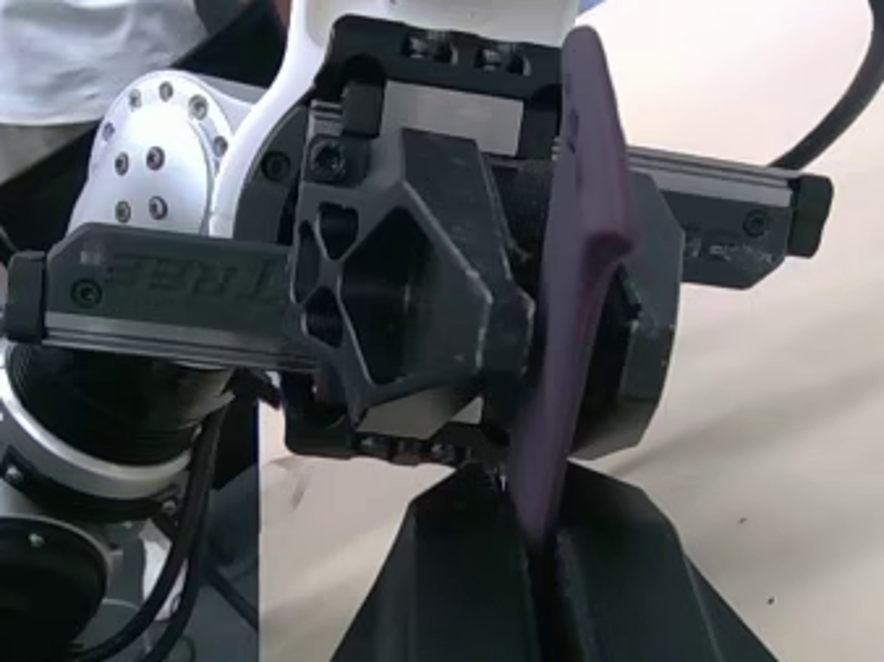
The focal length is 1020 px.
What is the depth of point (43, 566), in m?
0.31
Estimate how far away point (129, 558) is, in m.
0.36
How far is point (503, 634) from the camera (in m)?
0.07
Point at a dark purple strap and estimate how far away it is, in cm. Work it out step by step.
Pixel: (579, 260)
Edges: (545, 536), (609, 75)
Size in the image = sqrt((609 - 545)^2 + (536 - 75)^2) = 465 px
Real size: about 3.6 cm
Distance = focal length * real size / size in the image = 1020 * 3.6 / 465 = 7.9 cm
